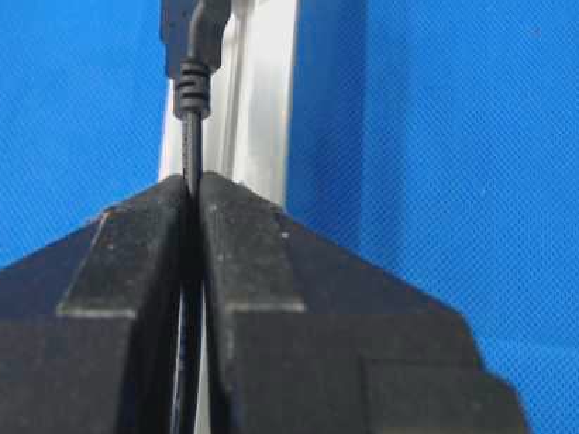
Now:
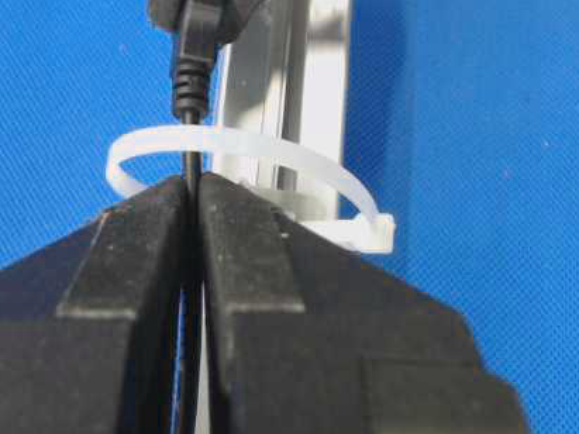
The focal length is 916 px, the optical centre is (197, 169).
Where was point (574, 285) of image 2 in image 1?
[517, 8]
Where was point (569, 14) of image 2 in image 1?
out of view
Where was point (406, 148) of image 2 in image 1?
out of view
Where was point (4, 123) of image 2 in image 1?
out of view
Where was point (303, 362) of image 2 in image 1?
on the gripper
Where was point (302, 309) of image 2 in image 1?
on the gripper
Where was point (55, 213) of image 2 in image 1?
out of view
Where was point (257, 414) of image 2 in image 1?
on the gripper
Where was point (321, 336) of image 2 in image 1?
on the gripper
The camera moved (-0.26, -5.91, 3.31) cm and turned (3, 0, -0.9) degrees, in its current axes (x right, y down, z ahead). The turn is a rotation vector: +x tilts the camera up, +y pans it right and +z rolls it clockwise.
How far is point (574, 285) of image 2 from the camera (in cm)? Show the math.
Same point in image 1: (517, 8)
Lens distortion: small
With the camera's turn undone = (517, 8) rotated by (-3, 0, 0.9) degrees = (517, 62)
Disparity in y = 62 − 285 = -223 px
Pixels from centre = 62 − 169 = -107 px
Depth = (focal length × move down − pixels from centre × move ahead) ÷ disparity = (916 × (-5.91) − (-107) × 3.31) ÷ (-223) = (-5413.56 − (-354.17)) ÷ (-223) = -5059.39 ÷ (-223) = 22.7 cm
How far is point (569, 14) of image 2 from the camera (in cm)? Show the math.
Same point in image 1: out of view, so can't triangulate
Depth ≈ 25.8 cm
